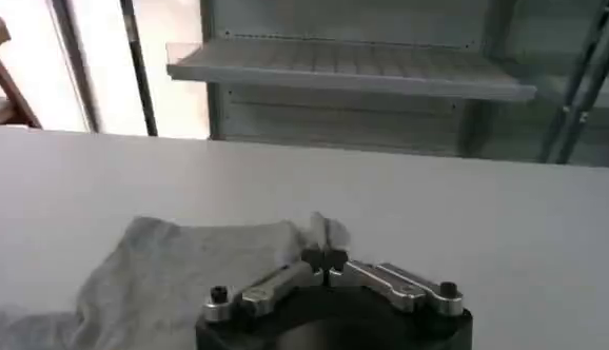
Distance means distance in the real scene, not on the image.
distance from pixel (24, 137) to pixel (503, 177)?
Approximately 47.2 cm.
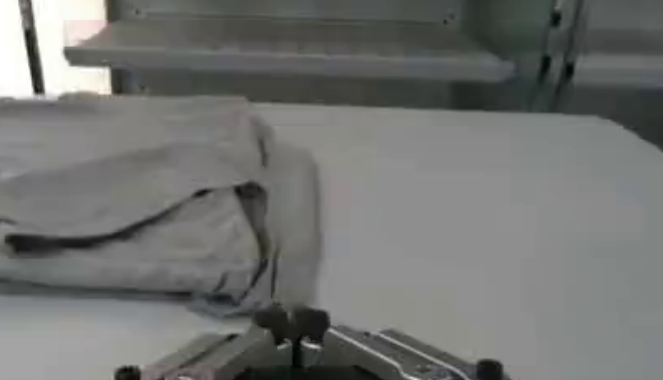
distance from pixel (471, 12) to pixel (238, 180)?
Approximately 120.6 cm.
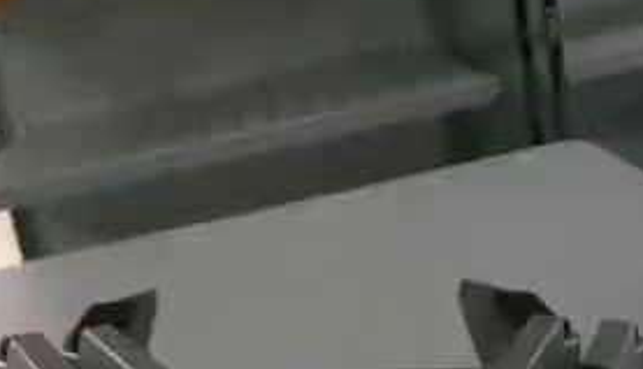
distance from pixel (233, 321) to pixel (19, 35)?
Approximately 119.4 cm.
